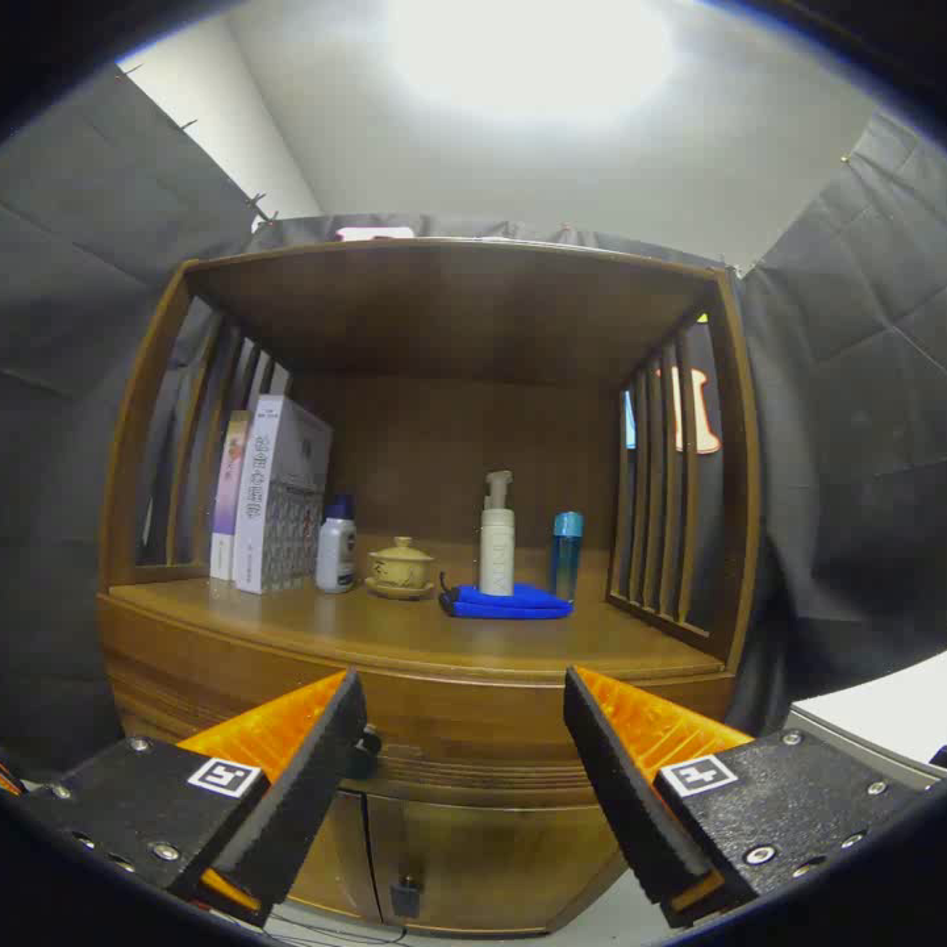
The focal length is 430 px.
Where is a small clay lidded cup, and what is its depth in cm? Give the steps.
Location: (403, 564)
Edge pixels: (368, 565), (434, 571)
Apparent size = √((434 - 368)² + (571 - 565)²) = 66 px
Real size ≈ 8.2 cm
Distance from the camera = focal length × real size / apparent size = 430 × 8.2 / 66 = 53.4 cm
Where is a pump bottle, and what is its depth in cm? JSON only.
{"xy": [497, 539], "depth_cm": 54.9}
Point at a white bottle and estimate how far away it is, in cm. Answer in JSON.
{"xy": [337, 546], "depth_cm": 50.3}
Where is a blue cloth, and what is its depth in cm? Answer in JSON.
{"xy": [509, 603], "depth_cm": 45.8}
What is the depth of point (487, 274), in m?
0.362
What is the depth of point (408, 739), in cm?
25.8
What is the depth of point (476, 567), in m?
0.631
